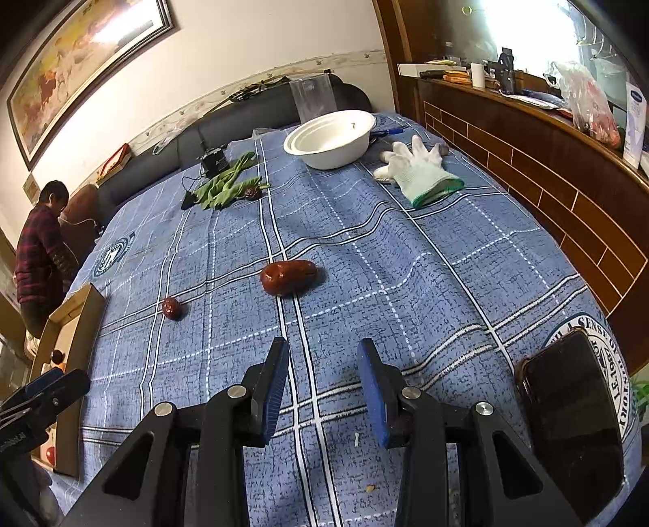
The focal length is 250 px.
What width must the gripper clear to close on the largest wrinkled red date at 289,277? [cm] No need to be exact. Looks like 3 centimetres.
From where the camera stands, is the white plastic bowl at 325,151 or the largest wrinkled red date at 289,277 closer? Looks like the largest wrinkled red date.
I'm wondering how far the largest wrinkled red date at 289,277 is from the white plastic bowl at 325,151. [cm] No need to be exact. They're about 20 centimetres apart.
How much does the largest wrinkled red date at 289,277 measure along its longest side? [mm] 48 millimetres or so.
